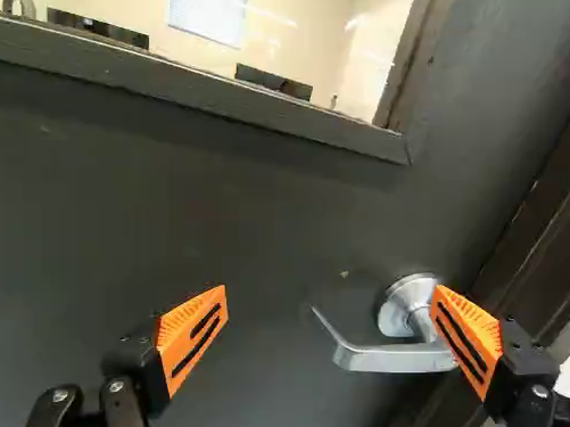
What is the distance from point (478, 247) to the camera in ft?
0.827

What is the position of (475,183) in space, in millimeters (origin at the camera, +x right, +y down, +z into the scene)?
(171, -27, 225)

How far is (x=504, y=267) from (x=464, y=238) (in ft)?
0.164

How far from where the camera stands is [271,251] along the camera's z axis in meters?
0.238

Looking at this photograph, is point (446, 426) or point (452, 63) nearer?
point (452, 63)

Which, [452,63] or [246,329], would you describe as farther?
[246,329]

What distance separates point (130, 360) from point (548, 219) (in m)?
0.315

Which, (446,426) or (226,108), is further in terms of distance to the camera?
(446,426)

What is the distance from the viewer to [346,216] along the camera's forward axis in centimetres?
23.0

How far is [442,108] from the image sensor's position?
19.9 cm

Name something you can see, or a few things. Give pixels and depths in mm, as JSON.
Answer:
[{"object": "lever handle", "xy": [387, 356], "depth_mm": 203}]

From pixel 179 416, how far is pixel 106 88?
32.6cm

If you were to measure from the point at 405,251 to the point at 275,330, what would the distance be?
0.501ft

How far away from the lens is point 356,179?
0.715ft

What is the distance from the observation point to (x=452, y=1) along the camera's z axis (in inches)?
6.82

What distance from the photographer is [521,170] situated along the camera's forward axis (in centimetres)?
22.1

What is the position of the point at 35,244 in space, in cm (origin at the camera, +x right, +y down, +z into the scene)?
(-18.5, 2.4, 22.7)

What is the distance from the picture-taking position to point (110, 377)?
0.112 meters
